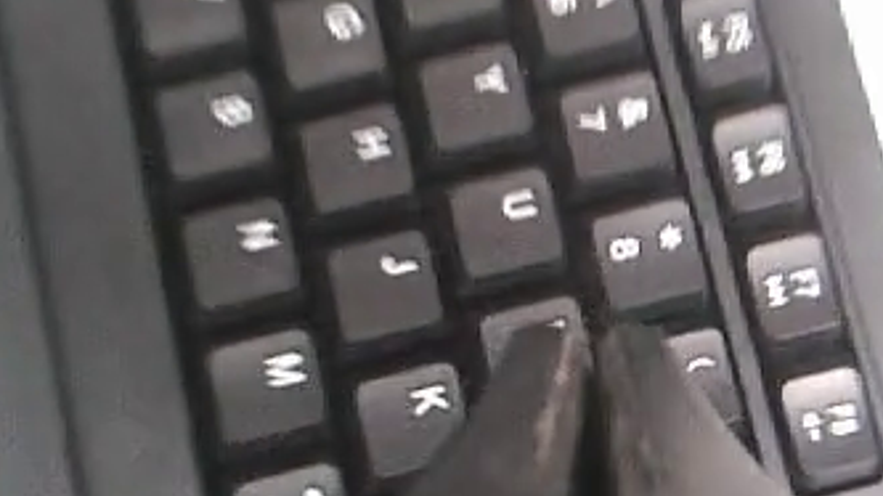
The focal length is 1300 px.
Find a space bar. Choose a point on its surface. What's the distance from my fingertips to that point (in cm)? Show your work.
Where the fingertips would meet: at (589, 493), depth ≈ 12.0 cm
Space bar: at (131, 423), depth ≈ 18.3 cm
Ahead = object depth − fingertip depth = 18.3 − 12.0 = 6.3 cm
Right of the fingertips ≈ -6.3 cm
Down from the fingertips ≈ 0.8 cm
Total distance = √(ahead² + right² + down²) = √(6.3² + (-6.3)² + 0.8²) = 8.9 cm
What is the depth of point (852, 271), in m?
0.189
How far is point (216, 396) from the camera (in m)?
0.183
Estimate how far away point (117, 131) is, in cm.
19.0
